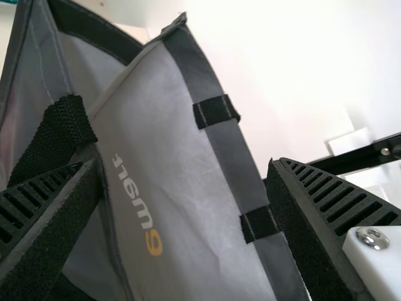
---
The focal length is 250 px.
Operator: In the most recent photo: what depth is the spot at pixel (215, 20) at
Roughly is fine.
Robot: Roughly 607 mm.
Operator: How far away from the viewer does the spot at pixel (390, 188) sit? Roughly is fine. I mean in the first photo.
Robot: Roughly 421 mm.
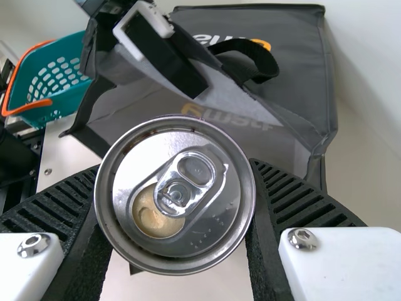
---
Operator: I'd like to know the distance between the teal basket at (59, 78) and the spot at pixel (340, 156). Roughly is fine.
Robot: Roughly 738 mm.
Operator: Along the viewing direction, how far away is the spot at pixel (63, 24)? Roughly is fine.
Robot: Roughly 675 mm.
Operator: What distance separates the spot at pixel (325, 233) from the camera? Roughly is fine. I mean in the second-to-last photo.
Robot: Roughly 69 mm.
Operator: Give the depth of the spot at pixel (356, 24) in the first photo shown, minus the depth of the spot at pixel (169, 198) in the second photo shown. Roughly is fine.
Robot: 328 mm.
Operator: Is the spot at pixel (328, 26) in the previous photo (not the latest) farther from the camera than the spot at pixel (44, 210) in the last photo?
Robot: Yep.
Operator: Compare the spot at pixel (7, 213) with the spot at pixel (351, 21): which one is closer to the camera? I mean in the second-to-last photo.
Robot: The spot at pixel (7, 213).
